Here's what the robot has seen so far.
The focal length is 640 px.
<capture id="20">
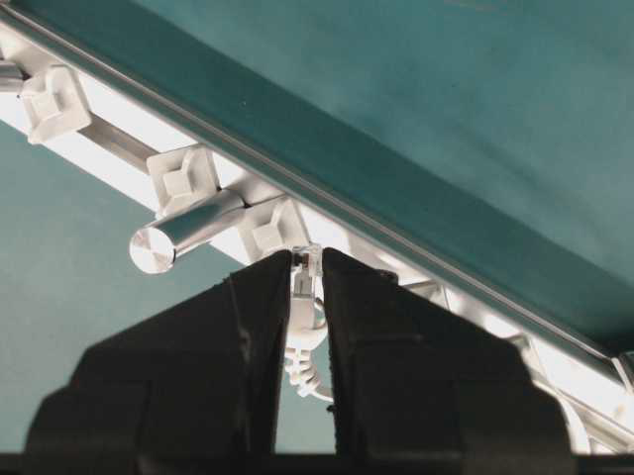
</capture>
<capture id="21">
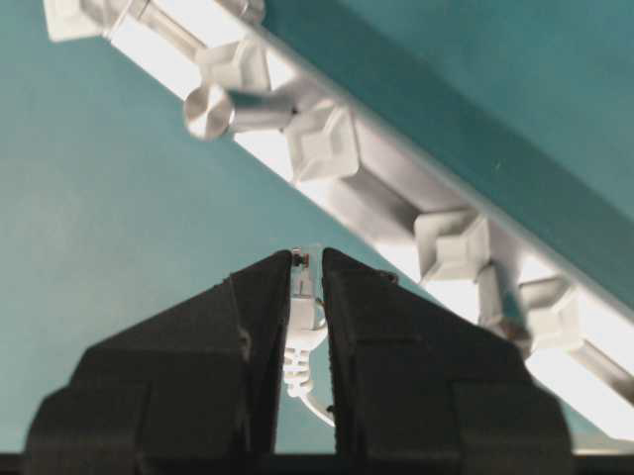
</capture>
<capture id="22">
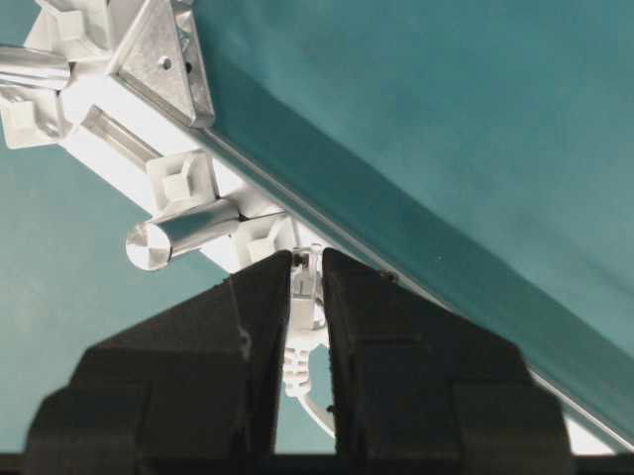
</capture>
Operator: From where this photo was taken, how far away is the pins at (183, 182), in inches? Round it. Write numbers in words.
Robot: seven inches
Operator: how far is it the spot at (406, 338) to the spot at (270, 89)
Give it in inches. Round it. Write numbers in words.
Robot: six inches
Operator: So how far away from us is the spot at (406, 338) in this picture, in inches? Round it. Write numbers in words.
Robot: four inches
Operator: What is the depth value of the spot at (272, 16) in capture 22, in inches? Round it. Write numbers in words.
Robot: nine inches
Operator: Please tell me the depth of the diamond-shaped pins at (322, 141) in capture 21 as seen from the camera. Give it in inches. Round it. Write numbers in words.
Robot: seven inches
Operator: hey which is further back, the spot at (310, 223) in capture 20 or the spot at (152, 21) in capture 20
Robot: the spot at (152, 21) in capture 20
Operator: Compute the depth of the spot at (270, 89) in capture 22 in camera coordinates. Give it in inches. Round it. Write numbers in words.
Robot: nine inches
